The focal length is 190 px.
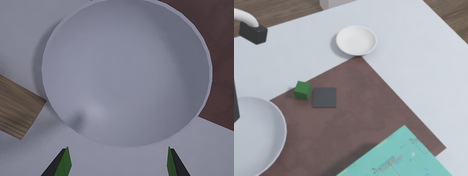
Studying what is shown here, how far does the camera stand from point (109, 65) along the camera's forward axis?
0.770 feet

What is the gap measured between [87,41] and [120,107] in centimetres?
10.0

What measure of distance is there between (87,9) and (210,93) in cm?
18.6

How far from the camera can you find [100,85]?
0.25 meters

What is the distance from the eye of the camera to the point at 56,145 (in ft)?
1.05

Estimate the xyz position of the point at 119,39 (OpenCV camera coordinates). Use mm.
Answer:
(3, -57, 217)

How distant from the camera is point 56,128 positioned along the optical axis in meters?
0.30

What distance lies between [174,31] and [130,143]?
5.89 inches

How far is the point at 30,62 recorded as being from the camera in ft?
0.82

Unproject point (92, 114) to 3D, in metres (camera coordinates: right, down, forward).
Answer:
(-0.033, 0.036, 0.254)

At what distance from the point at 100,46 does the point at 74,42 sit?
0.099 feet

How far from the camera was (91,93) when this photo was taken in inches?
9.93

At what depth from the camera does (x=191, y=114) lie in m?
0.22

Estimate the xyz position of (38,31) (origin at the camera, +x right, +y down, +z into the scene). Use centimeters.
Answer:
(-9.4, -6.8, 22.9)

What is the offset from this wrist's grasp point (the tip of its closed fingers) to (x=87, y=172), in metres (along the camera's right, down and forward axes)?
(-0.056, 0.112, 0.228)

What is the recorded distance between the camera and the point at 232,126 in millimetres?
267

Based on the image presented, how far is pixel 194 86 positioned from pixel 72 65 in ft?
0.48

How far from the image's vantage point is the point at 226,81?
0.23m

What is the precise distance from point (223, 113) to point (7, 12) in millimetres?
305
